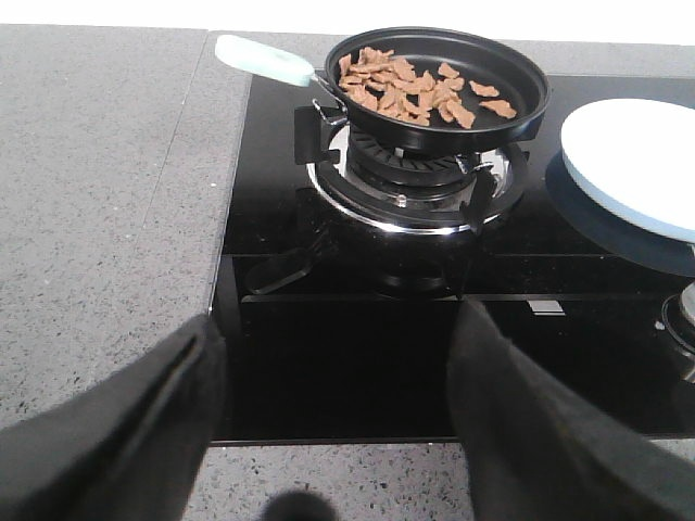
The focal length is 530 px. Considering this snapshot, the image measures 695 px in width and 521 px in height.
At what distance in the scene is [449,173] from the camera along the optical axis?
39.4cm

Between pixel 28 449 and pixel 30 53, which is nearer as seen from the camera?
pixel 28 449

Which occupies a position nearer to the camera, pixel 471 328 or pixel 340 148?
pixel 471 328

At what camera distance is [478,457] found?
3.83 inches

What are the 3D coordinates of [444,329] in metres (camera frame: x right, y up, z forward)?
(0.060, -0.058, 0.331)

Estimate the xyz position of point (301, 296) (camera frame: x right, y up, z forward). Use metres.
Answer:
(-0.030, -0.039, 0.344)

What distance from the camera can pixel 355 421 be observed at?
0.285 meters

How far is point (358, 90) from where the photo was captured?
0.401 metres

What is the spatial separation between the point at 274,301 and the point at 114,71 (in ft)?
1.174

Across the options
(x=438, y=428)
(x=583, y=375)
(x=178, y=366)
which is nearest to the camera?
(x=178, y=366)

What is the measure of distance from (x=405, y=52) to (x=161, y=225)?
0.243m

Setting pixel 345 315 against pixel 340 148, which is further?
pixel 340 148

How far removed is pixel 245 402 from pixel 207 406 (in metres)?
0.203

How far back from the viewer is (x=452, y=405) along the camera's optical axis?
0.111m

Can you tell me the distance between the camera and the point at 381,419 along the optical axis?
0.286 m

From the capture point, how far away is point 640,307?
0.351 m

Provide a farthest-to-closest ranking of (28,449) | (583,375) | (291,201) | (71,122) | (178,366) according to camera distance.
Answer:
(71,122) > (291,201) > (583,375) > (178,366) > (28,449)

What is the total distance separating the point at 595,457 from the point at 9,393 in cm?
31.5

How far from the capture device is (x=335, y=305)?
13.39 inches

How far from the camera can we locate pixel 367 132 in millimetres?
362

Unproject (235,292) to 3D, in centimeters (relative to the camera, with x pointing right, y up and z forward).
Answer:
(-7.3, -3.6, 34.5)

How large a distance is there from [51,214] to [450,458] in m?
0.322

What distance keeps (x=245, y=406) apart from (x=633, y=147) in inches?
15.64
